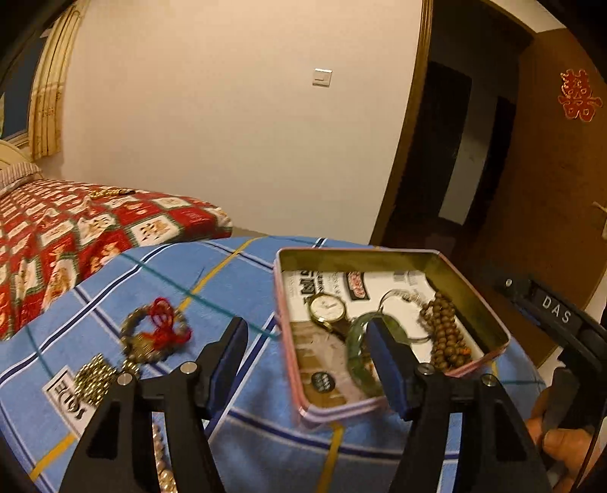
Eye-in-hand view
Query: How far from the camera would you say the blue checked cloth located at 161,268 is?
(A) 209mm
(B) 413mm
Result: (A) 209mm
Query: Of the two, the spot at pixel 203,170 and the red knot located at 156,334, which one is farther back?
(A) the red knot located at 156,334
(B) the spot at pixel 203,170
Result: (B) the spot at pixel 203,170
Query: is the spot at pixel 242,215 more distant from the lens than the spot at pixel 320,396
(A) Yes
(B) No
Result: (A) Yes
